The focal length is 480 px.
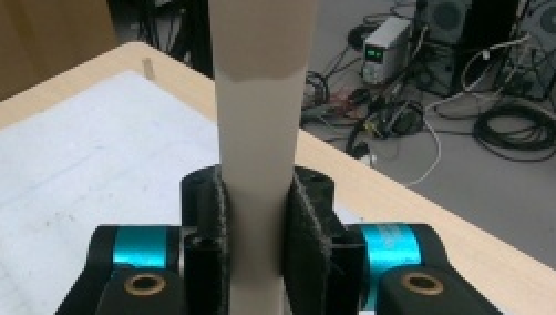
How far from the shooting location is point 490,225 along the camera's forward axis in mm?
1285

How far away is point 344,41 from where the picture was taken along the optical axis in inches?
79.38

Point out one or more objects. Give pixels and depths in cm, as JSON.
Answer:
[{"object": "pale handle", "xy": [255, 92], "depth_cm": 8.5}]

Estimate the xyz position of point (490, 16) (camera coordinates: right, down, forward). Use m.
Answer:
(0.626, -0.418, 1.583)

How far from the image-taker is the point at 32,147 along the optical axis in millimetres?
522

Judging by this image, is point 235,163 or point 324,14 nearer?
point 235,163

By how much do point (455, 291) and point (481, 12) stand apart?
1623 mm

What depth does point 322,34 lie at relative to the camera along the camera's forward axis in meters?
2.072

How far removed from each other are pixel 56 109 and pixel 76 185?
15.7 cm

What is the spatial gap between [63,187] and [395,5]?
197.3 centimetres

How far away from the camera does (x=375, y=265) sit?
0.268 feet

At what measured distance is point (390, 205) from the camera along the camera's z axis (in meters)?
0.446

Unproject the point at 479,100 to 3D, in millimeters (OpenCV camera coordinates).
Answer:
(633, -176, 1667)

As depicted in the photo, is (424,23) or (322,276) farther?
(424,23)

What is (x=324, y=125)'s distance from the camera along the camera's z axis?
1.623 meters

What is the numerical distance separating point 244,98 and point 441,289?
44 mm

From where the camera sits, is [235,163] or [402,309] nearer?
[402,309]

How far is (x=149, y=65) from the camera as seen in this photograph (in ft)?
2.193
